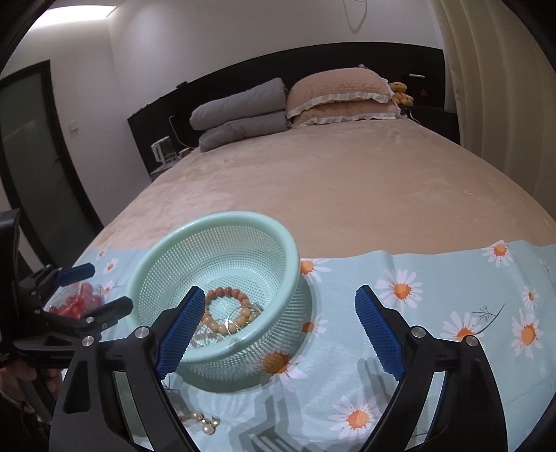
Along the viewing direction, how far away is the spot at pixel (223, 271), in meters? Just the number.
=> 0.308
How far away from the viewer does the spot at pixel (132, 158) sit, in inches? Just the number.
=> 70.2
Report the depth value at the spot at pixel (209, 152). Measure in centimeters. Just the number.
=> 121.4
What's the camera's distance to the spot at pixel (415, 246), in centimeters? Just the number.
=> 25.1
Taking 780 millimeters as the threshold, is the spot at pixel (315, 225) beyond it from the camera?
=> no
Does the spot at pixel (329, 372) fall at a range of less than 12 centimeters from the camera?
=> no
